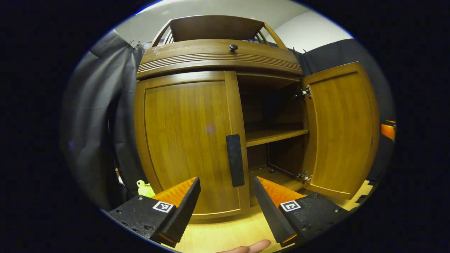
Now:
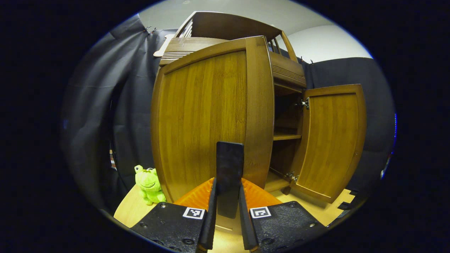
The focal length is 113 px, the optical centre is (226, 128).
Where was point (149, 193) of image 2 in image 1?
hidden
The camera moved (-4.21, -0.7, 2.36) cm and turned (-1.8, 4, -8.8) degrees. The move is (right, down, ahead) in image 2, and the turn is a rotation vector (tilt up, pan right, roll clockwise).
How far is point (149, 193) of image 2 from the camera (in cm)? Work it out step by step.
Same point in image 1: hidden, so can't triangulate
Depth ~ 30.7 cm
